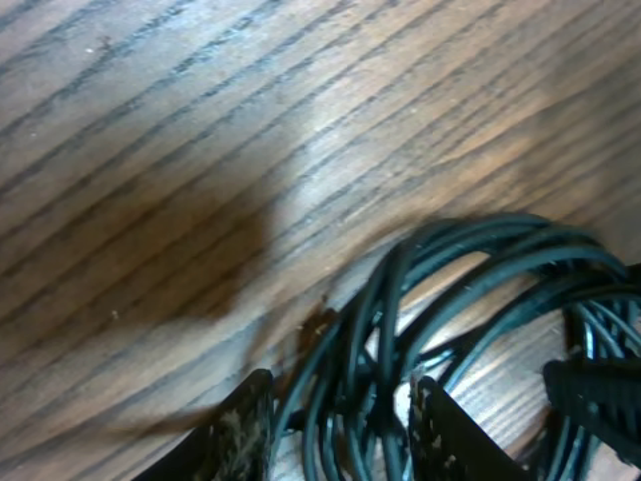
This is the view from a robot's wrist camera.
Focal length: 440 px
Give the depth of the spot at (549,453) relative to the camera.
15.4 cm
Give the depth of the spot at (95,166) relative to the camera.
10.0 cm
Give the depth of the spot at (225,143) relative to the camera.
10.7 cm
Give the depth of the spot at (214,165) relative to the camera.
10.7 cm
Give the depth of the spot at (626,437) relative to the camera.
11.2 cm
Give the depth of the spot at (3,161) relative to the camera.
9.5 cm
